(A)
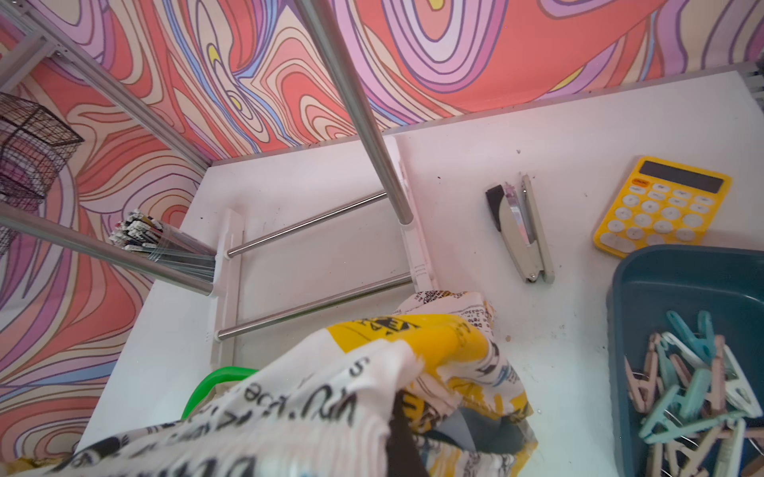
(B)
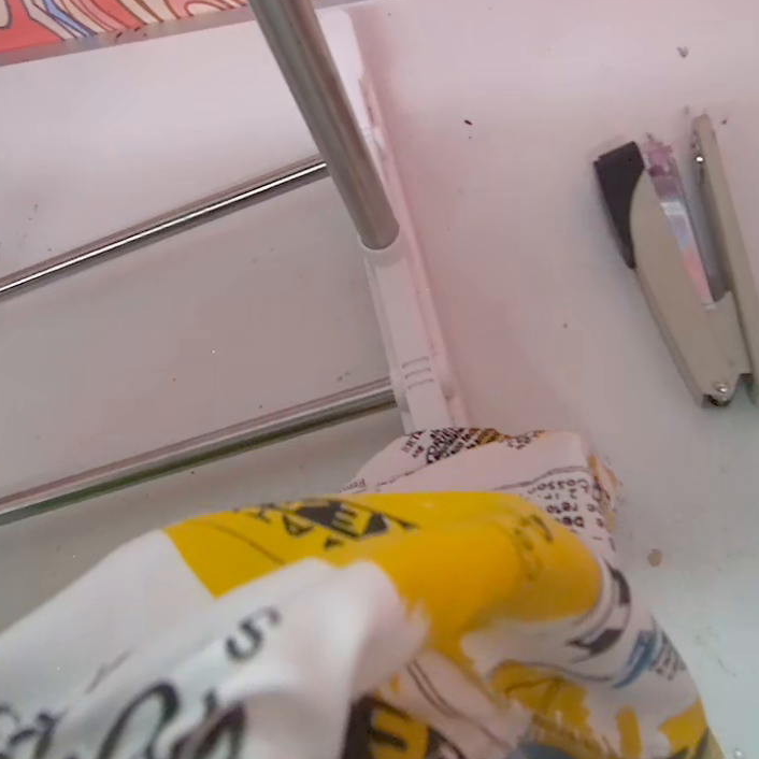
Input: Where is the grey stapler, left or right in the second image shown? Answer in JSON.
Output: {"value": "right"}
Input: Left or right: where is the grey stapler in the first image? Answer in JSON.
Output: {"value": "right"}
